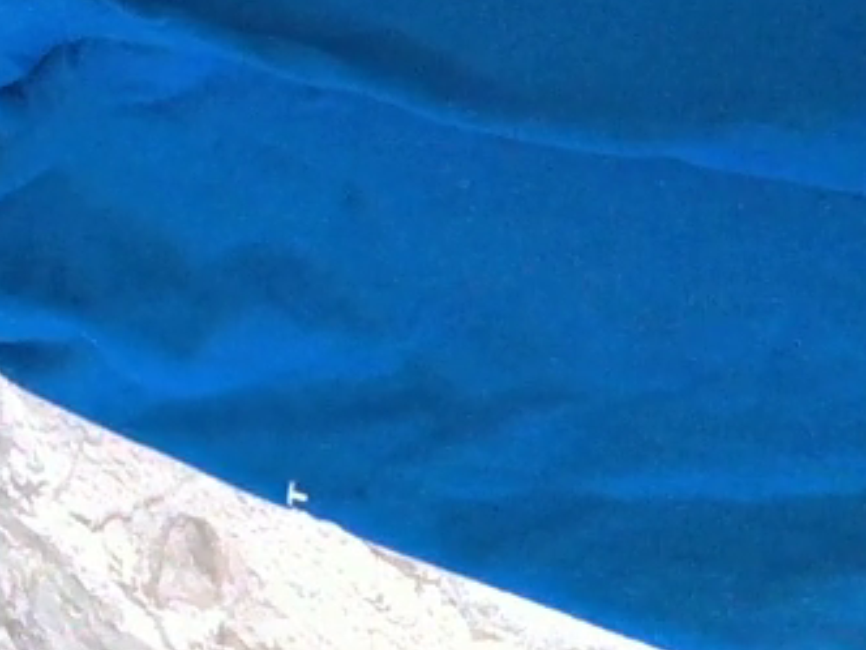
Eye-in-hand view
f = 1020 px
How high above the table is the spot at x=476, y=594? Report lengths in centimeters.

Roughly 0.0 cm

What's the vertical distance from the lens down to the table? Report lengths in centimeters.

Roughly 20.7 cm

